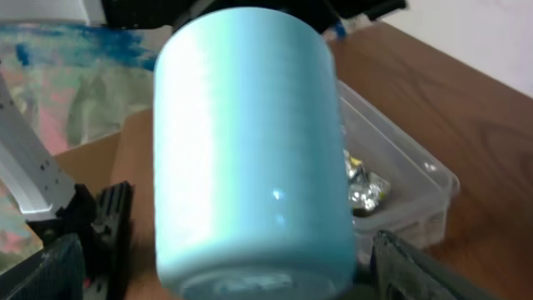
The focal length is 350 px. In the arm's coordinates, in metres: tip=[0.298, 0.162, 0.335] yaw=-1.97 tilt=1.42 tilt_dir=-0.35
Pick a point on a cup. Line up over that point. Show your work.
Cup: pixel (253, 136)
Going straight down, the gripper lands at: (227, 263)
Offset right in the picture ≈ 0.016 m
Offset up in the picture ≈ 0.022 m
Picture right, in the arm's axes = (cos(yaw), sin(yaw)) = (cos(-1.97), sin(-1.97)) = (-0.389, -0.921)
Picture up, in the arm's axes = (-sin(yaw), cos(yaw)) = (0.921, -0.389)
Move = offset right × picture right + offset up × picture up = 0.016 × (-0.389, -0.921) + 0.022 × (0.921, -0.389) = (0.014, -0.023) m
Target = tip + move = (0.298, 0.162) + (0.014, -0.023) = (0.312, 0.139) m
Distance to move = √(0.014² + (-0.023)²) = 0.027 m
Lined up to begin with (within 0.02 m)? 0.027 ≥ 0.02, so no
